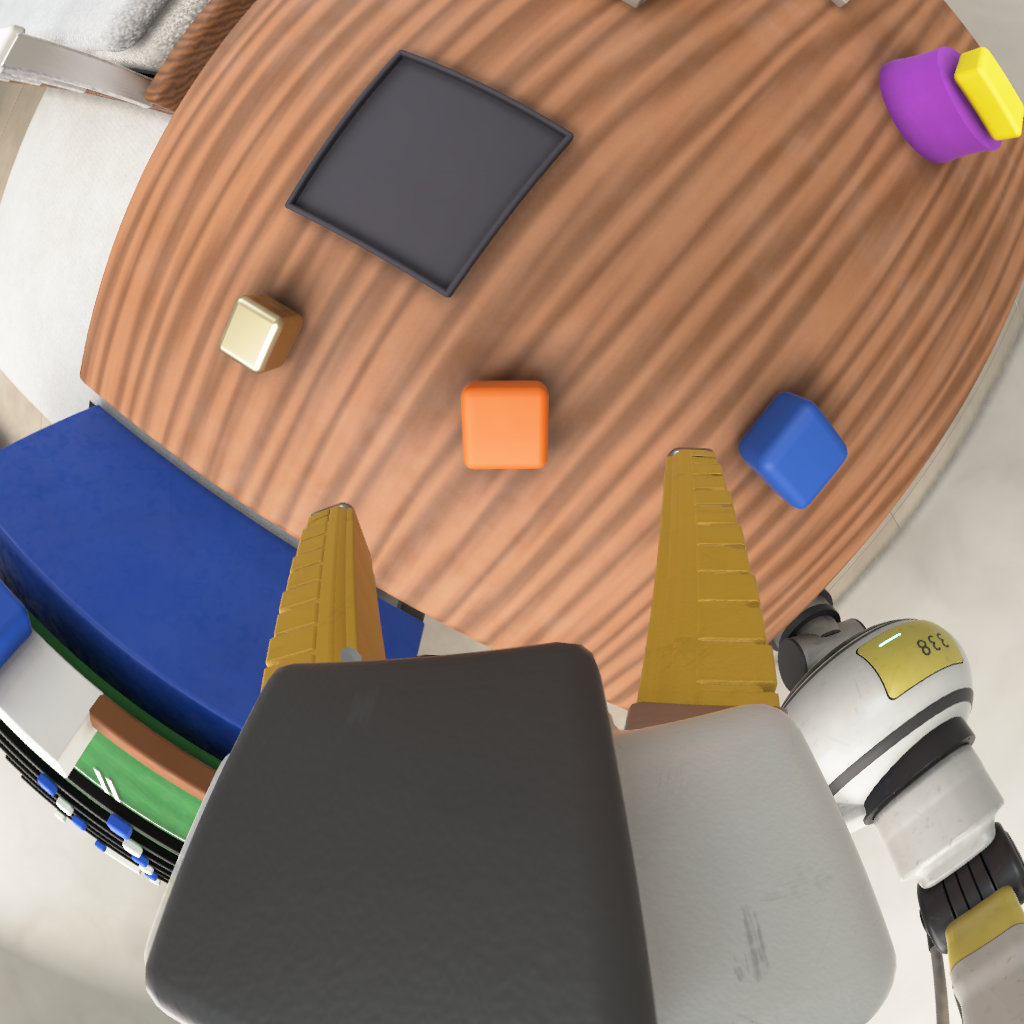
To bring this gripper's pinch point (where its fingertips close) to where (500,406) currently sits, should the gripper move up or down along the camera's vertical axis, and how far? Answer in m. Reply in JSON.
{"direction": "up", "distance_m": 0.057}

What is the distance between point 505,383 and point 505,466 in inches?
1.92

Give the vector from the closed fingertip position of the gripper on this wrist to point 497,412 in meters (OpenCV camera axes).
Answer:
(-0.008, -0.054, 0.071)

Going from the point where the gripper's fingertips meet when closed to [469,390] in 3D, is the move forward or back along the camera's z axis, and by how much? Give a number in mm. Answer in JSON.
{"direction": "forward", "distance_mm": 67}

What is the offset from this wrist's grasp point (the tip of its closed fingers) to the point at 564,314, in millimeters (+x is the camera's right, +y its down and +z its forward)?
(32, -116, 73)

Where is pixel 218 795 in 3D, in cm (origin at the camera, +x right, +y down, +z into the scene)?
(-2.2, 2.1, 2.3)

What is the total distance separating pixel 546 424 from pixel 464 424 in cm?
4.7

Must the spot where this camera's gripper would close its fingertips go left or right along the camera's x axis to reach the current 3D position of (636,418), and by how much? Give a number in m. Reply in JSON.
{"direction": "right", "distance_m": 0.081}

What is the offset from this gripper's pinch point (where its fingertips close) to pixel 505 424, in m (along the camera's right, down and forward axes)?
(-0.003, -0.047, 0.074)

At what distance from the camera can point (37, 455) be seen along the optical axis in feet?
1.844

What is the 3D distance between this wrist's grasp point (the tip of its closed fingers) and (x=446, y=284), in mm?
150

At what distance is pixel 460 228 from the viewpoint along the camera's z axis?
0.215m

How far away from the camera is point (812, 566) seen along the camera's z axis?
324mm

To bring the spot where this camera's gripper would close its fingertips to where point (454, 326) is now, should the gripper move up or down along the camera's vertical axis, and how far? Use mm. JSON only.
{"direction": "up", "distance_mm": 110}

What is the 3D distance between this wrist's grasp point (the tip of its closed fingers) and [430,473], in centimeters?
13.3

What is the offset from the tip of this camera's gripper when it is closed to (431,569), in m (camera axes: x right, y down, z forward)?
(-0.060, 0.045, 0.153)

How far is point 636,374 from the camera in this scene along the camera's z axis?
25.8cm

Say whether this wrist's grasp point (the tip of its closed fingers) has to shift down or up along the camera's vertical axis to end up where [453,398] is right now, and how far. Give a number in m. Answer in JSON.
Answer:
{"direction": "up", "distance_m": 0.069}

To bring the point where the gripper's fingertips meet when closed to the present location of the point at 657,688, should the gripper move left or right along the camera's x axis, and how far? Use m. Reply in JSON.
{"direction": "right", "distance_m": 0.025}

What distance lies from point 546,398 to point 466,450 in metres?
0.055
